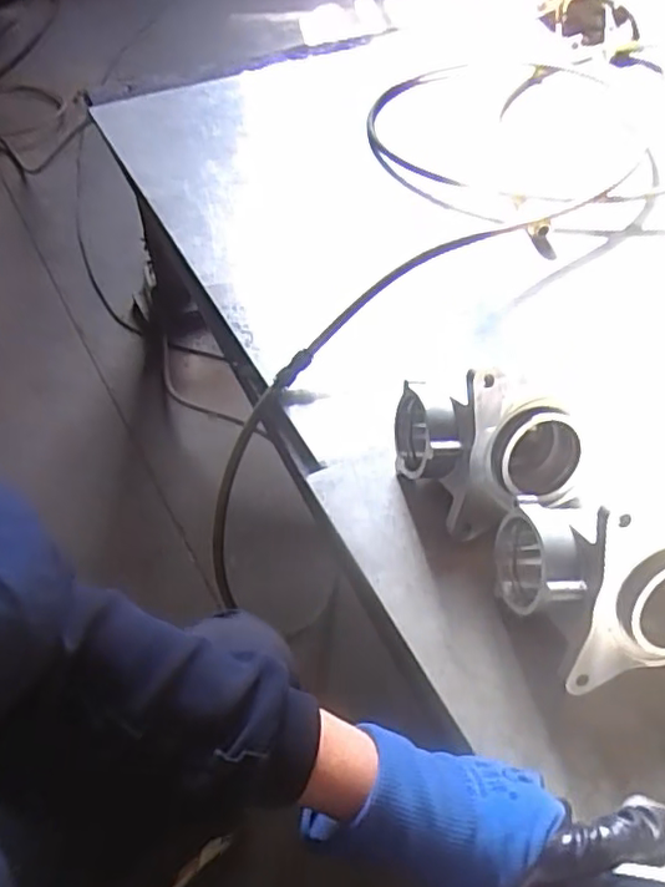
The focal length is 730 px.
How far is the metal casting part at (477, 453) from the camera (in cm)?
57.4
